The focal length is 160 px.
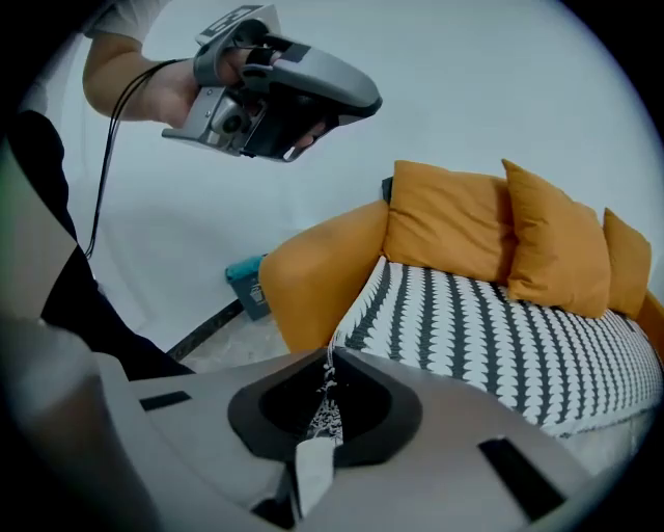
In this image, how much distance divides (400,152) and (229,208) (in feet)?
2.755

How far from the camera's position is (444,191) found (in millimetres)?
448

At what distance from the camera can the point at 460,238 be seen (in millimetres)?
423

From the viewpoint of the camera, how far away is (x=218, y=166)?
537 mm

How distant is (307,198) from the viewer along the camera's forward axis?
2.798 feet

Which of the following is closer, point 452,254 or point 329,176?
point 452,254

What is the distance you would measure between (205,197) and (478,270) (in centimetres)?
107.1

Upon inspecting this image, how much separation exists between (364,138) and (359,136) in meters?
0.026

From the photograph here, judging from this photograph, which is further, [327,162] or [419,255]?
[327,162]

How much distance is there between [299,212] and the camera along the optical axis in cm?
89.6

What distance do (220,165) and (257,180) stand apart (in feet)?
0.638

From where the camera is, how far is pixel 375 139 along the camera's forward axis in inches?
23.35

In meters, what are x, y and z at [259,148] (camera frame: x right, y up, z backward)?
(-0.063, 0.101, -0.111)

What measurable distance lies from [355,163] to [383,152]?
0.143 meters

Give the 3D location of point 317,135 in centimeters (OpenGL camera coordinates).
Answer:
(-1.3, 11.2, -11.4)

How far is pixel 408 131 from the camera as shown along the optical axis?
52.9 centimetres

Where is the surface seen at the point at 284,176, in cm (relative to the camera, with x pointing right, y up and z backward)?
(-26.6, 49.2, -78.5)

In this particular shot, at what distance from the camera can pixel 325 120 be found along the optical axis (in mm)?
100

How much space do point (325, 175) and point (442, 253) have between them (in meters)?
0.653

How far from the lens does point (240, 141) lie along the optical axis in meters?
0.105

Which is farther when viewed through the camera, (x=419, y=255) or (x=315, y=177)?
(x=315, y=177)
